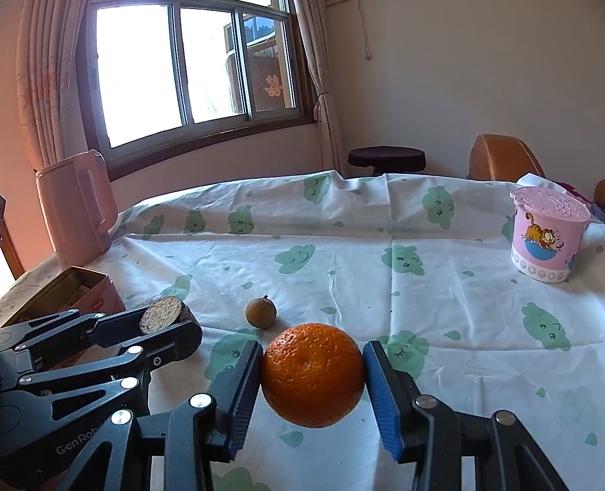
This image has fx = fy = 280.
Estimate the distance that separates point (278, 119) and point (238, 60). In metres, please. 0.567 metres
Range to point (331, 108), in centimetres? 218.9 centimetres
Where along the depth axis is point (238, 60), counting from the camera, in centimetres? 159.6 centimetres
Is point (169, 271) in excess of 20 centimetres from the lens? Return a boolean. True
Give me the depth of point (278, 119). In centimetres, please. 197.2 centimetres
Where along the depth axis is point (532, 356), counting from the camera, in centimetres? 14.7 centimetres
